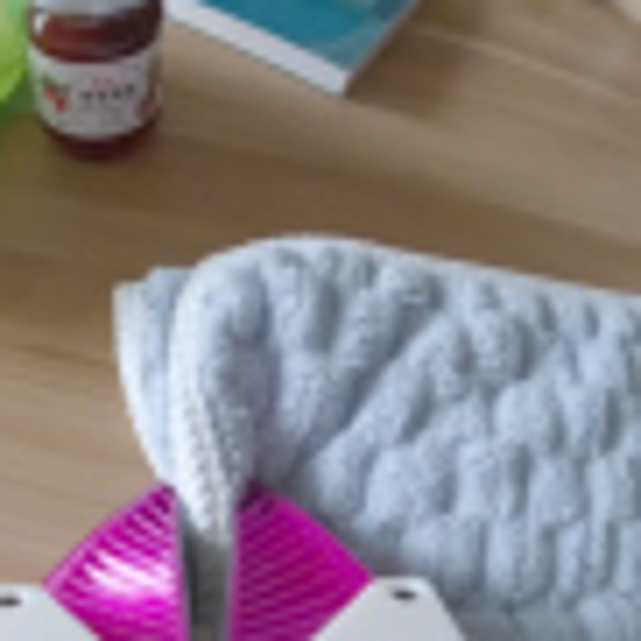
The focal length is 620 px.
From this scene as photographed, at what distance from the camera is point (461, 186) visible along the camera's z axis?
0.301m

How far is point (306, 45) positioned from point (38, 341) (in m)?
0.204

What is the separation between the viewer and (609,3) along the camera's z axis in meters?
0.482

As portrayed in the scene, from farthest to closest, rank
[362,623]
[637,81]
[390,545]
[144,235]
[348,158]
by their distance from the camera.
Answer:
[637,81]
[348,158]
[144,235]
[390,545]
[362,623]

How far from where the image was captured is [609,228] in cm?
31.5

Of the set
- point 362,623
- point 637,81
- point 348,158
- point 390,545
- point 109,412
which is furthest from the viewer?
point 637,81

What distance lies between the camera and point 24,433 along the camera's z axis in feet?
0.637

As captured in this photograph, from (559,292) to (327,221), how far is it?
0.349 feet

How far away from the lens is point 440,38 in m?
0.367

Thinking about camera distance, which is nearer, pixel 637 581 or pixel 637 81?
pixel 637 581

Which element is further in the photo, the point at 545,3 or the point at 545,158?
the point at 545,3

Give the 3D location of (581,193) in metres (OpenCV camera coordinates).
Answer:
(0.151, -0.066, 0.323)

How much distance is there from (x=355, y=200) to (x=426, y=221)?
35 mm

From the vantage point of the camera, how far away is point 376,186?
288 millimetres

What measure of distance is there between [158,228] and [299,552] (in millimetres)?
165

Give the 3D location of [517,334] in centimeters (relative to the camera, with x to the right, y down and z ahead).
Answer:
(7.5, 0.7, 22.3)

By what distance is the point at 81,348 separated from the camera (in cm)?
21.4

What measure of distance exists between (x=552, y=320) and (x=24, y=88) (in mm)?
270

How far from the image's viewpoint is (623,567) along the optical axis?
188 mm

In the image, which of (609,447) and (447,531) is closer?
(447,531)

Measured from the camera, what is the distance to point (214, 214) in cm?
25.8

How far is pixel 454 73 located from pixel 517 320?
0.192 m

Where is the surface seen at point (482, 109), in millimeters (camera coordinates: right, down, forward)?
(99, -119, 339)
